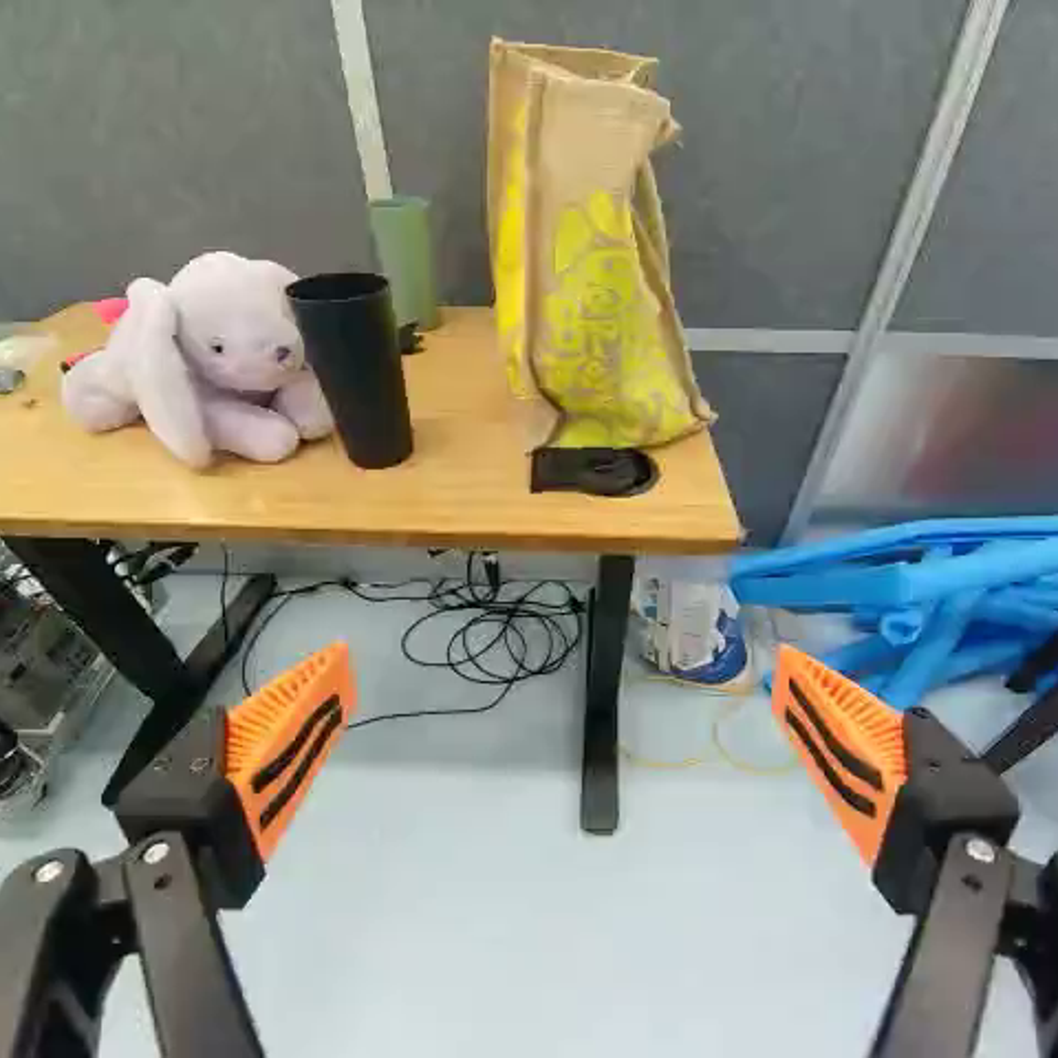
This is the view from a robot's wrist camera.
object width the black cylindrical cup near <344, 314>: 7.2 centimetres
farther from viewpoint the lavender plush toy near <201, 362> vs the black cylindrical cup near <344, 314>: the lavender plush toy
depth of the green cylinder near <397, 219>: 71.9 centimetres
